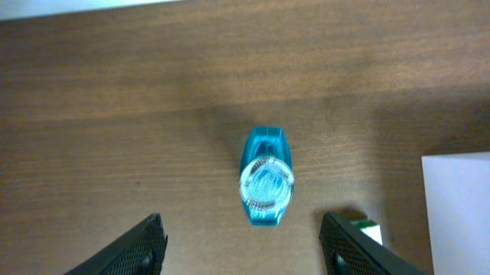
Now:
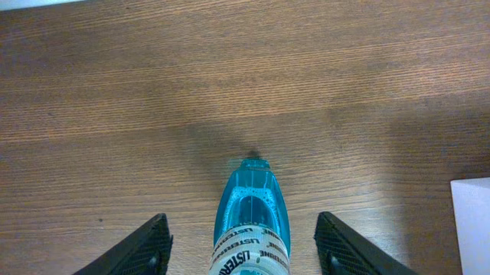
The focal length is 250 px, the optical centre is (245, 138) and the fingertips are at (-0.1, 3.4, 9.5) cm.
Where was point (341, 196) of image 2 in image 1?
[333, 168]
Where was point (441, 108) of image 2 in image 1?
[415, 98]
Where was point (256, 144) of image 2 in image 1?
[266, 123]
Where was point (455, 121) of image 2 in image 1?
[426, 109]
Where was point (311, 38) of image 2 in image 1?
[312, 40]
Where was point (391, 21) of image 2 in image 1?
[376, 27]
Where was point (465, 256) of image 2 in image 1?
[431, 219]
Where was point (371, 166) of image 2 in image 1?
[358, 143]
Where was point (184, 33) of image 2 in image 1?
[209, 33]
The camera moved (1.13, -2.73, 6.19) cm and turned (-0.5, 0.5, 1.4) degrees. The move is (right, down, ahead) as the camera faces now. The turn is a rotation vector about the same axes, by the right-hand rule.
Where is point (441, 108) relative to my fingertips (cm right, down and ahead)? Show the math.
In image 1: (415, 98)
Lens distortion: small
With the camera's turn undone = (415, 98) rotated by (0.5, -0.5, -1.4) degrees = (411, 92)
Parallax in x = 411 - 441 = -30 px
Pixels from centre = 411 - 245 = 166 px
Depth = (focal length × move right - pixels from centre × move ahead) / parallax = (250 × 1.13 - 166 × 6.19) / (-30) = (282.5 - 1027.54) / (-30) = -745.04 / (-30) = 24.8 cm
Right of the camera ≈ 19.7 cm
Down from the camera ≈ -3.0 cm
From the fingertips = (right, down, depth) - fingertips = (19.7, -3.0, 24.8) - (-0.1, 3.4, 9.5) = (19.8, -6.4, 15.3) cm
Would the fingertips close on that exact spot? no
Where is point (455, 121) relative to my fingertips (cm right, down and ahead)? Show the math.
In image 1: (426, 109)
Lens distortion: small
With the camera's turn undone = (426, 109) rotated by (0.5, -0.5, -1.4) degrees = (422, 103)
Parallax in x = 422 - 455 = -33 px
Pixels from centre = 422 - 245 = 177 px
Depth = (focal length × move right - pixels from centre × move ahead) / parallax = (250 × 1.13 - 177 × 6.19) / (-33) = (282.5 - 1095.63) / (-33) = -813.13 / (-33) = 24.6 cm
Right of the camera ≈ 20.9 cm
Down from the camera ≈ -1.6 cm
From the fingertips = (right, down, depth) - fingertips = (20.9, -1.6, 24.6) - (-0.1, 3.4, 9.5) = (21.0, -5.0, 15.1) cm
Would the fingertips close on that exact spot? no
